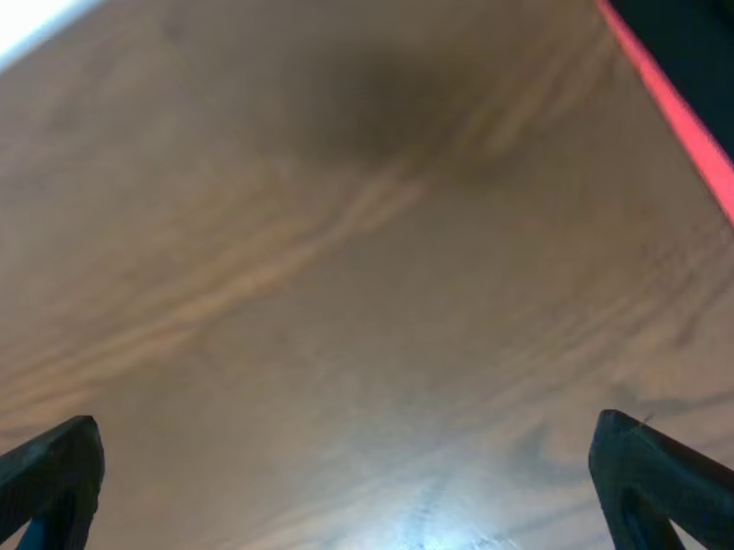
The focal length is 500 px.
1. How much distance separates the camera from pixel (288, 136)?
16.0 inches
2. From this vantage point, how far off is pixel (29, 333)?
16.5 inches
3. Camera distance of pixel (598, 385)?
13.3 inches
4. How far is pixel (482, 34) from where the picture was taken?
15.4 inches
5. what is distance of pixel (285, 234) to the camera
15.5 inches
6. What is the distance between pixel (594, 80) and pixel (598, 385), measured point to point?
8.7 inches
